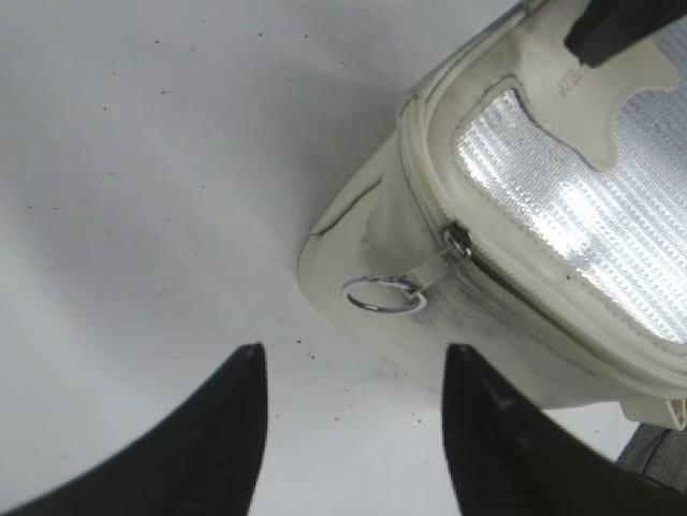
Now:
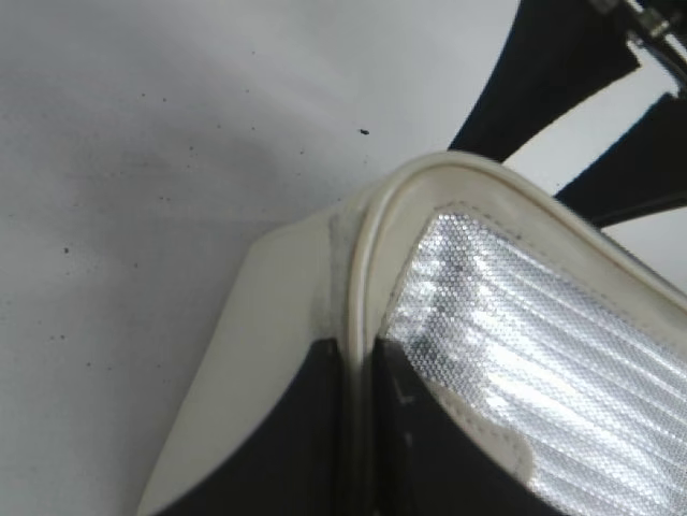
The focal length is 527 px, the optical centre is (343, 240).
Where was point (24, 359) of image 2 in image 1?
[268, 86]
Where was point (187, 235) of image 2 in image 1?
[381, 65]
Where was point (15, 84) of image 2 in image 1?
out of view
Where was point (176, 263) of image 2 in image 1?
[370, 77]
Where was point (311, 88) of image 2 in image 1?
[478, 21]
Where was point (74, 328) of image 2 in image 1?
[302, 84]
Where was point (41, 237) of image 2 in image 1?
[300, 27]
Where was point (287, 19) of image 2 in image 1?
out of view
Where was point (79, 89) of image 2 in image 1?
out of view
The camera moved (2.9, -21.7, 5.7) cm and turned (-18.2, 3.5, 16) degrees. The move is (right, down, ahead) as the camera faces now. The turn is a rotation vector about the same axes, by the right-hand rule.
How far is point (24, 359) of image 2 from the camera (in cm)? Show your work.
Same point in image 1: (268, 86)
Lens distortion: small
Without the rotation = (268, 86) rotated by (18.2, -3.5, -16) degrees = (148, -85)
Disparity in y = -85 − 359 = -444 px
Pixels from centre = -85 − 240 = -325 px
Depth = (focal length × move down − pixels from centre × move ahead) / disparity = (527 × (-21.7) − (-325) × 5.7) / (-444) = (-11435.9 − (-1852.5)) / (-444) = -9583.4 / (-444) = 21.6 cm
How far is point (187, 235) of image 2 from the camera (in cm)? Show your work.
Same point in image 1: (381, 65)
Lens distortion: small
Without the rotation = (381, 65) rotated by (18.2, -3.5, -16) degrees = (268, -149)
Disparity in y = -149 − 235 = -384 px
Pixels from centre = -149 − 240 = -389 px
Depth = (focal length × move down − pixels from centre × move ahead) / disparity = (527 × (-21.7) − (-389) × 5.7) / (-384) = (-11435.9 − (-2217.3)) / (-384) = -9218.6 / (-384) = 24.0 cm
